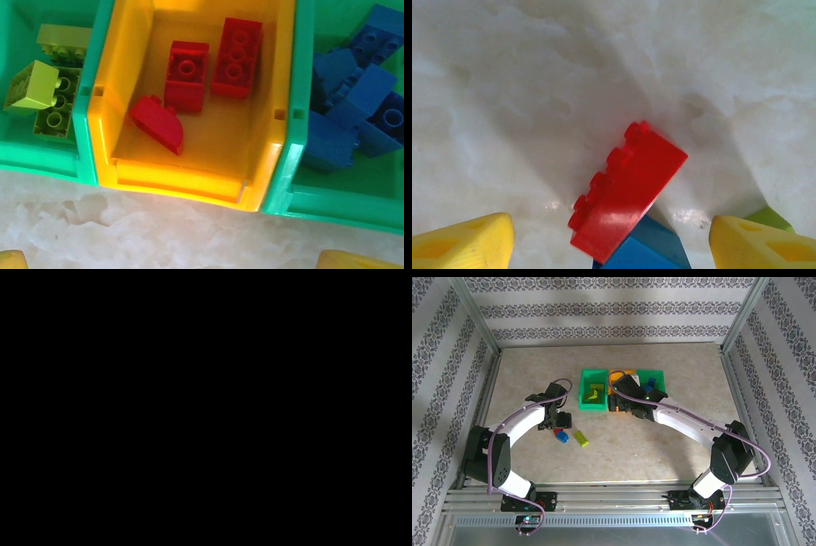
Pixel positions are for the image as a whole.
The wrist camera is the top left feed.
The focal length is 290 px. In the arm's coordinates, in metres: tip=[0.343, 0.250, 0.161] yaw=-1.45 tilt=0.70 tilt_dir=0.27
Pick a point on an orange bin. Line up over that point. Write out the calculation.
Orange bin: pixel (178, 184)
Spot straight below the gripper: (193, 242)
Offset right in the picture: about -0.008 m
Offset up in the picture: about 0.042 m
Picture right, in the arm's axes = (cos(yaw), sin(yaw)) = (cos(-1.45), sin(-1.45)) = (0.121, -0.993)
Picture up, in the arm's axes = (-sin(yaw), cos(yaw)) = (0.993, 0.121)
Move = offset right * picture right + offset up * picture up = -0.008 * (0.121, -0.993) + 0.042 * (0.993, 0.121) = (0.041, 0.013) m
Target = tip + move = (0.343, 0.250) + (0.041, 0.013) = (0.384, 0.263) m
Distance to move = sqrt(0.041^2 + 0.013^2) = 0.043 m
Lined up before the move (within 0.02 m)? 0.043 >= 0.02, so no
